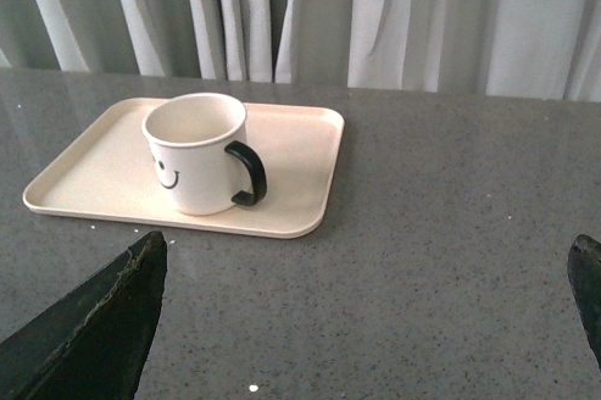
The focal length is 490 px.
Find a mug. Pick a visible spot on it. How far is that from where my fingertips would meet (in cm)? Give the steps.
Where the fingertips would meet: at (366, 247), depth ≈ 10.0 cm
Mug: at (207, 166), depth ≈ 41.7 cm
Ahead = object depth - fingertip depth = 41.7 - 10.0 = 31.7 cm
Right of the fingertips ≈ -11.1 cm
Down from the fingertips ≈ 0.1 cm
Straight-line distance = sqrt(ahead^2 + right^2 + down^2) = sqrt(31.7^2 + (-11.1)^2 + 0.1^2) = 33.6 cm
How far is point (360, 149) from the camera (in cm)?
55.5
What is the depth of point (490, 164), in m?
0.53
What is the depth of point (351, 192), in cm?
49.1
